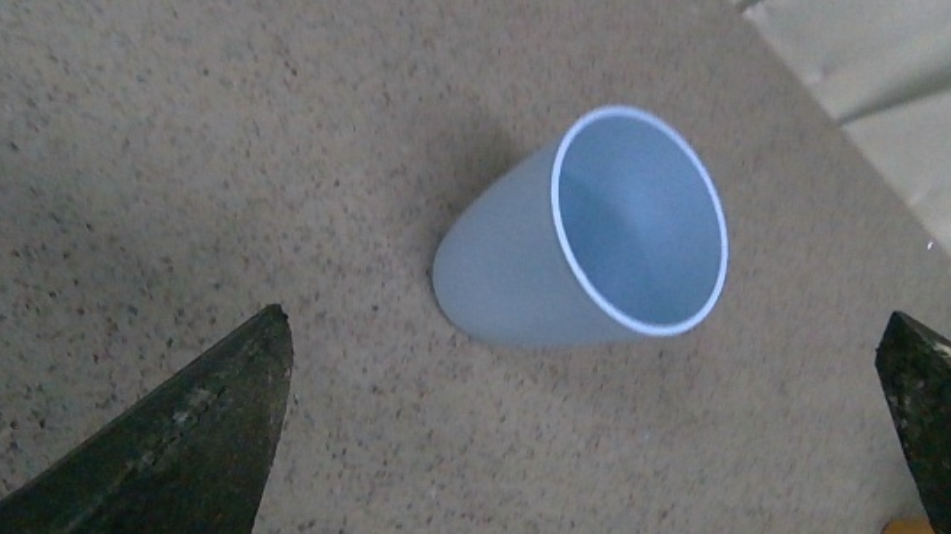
- Is the blue cup left or right of the robot hand?
- Right.
- Would the hand remain short of the blue cup following a 42 centimeters forward move along its axis? True or false?
- False.
